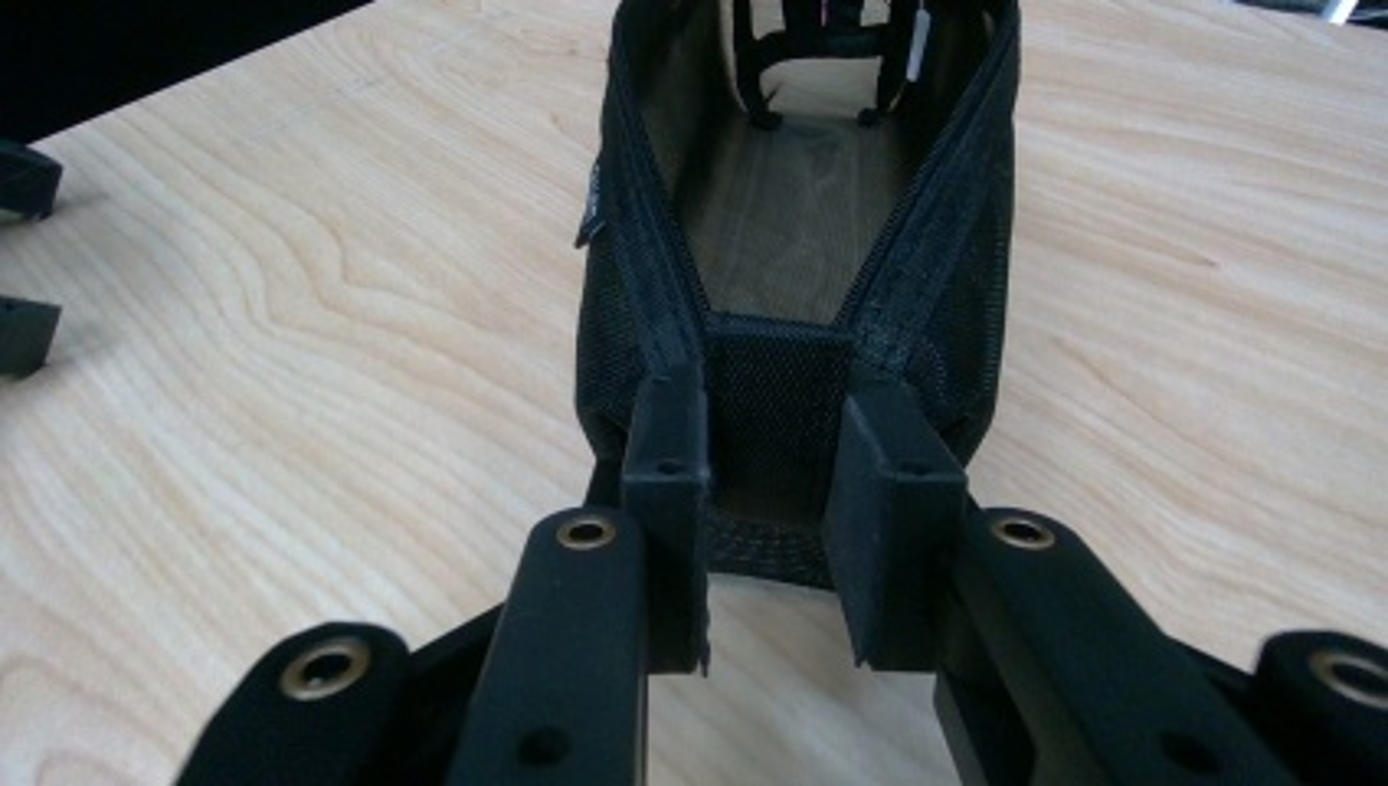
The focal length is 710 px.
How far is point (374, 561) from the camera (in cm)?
16.4
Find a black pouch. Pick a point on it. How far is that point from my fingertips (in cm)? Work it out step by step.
Where the fingertips would meet: pixel (749, 433), depth: about 11.2 cm
Black pouch: pixel (797, 234), depth: about 22.5 cm
Ahead = object depth - fingertip depth = 22.5 - 11.2 = 11.3 cm
Right of the fingertips: about 2.4 cm
Down from the fingertips: about -5.6 cm
Straight-line distance = sqrt(ahead^2 + right^2 + down^2) = sqrt(11.3^2 + 2.4^2 + (-5.6)^2) = 12.8 cm
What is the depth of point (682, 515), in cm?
7.4
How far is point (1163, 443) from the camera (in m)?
0.171
